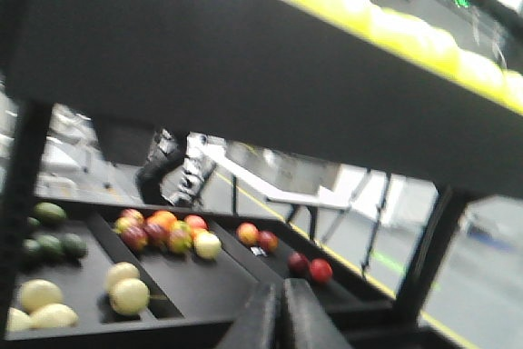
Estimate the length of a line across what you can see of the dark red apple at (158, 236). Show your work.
Real size ≈ 7.5 cm
Edges: (152, 223), (162, 245)
Size in the image = √((162 - 152)² + (245 - 223)²) = 24 px
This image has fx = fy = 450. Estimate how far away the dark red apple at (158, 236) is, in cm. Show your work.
Depth = focal length × real size / size in the image = 450 × 7.5 / 24 = 140.6 cm
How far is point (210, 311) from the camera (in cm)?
112.1
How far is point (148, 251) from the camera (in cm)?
134.9
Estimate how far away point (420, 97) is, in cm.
40.7
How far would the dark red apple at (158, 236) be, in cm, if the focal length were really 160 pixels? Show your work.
Depth = focal length × real size / size in the image = 160 × 7.5 / 24 = 50.0 cm
